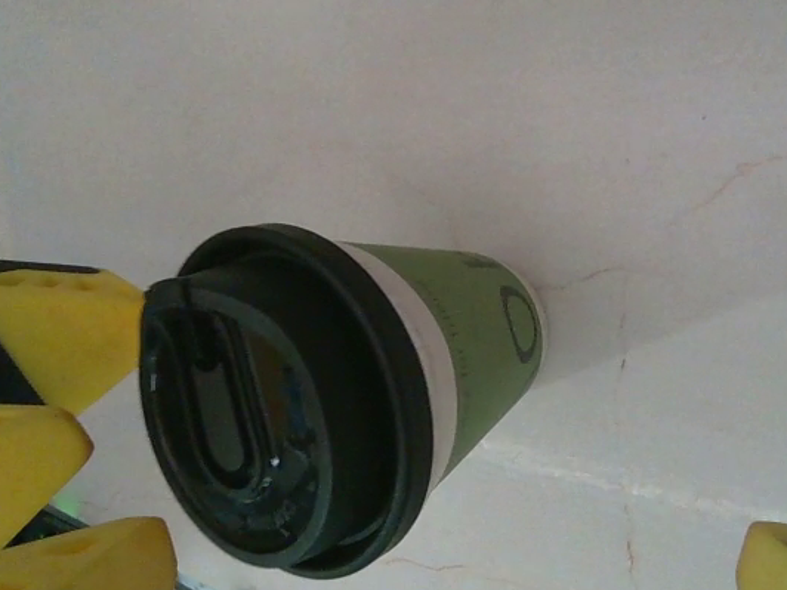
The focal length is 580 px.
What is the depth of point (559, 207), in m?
0.214
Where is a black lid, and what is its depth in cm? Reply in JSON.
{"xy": [281, 380], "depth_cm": 12.0}
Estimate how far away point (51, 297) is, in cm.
18.8
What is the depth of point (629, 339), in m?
0.210
